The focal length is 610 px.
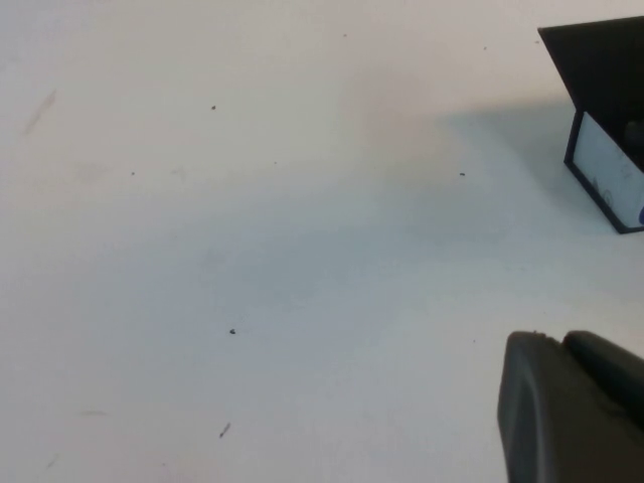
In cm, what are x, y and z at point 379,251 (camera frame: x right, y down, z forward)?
(3.3, 0.1, 32.6)

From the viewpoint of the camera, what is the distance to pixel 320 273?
1.046 ft

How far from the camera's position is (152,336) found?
300 mm

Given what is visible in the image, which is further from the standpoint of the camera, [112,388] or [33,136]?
[33,136]

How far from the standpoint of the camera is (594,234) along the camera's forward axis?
31.7cm

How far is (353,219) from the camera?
34.7 centimetres

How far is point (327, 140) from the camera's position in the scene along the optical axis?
411mm

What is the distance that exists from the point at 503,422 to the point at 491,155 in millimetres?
288

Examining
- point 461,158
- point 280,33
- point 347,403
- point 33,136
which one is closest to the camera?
point 347,403

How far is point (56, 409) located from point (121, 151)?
20.9 centimetres

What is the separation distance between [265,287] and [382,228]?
2.94 inches

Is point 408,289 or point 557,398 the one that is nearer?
point 557,398

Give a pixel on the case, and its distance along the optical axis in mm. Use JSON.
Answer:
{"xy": [604, 70], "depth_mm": 335}

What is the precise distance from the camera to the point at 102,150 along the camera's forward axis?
1.416ft

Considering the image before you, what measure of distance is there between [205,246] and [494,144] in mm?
191

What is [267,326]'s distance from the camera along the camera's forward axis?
29.6 centimetres

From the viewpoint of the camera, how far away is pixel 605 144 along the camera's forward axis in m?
0.311

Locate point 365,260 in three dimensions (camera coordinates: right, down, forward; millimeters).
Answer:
(25, 6, 322)
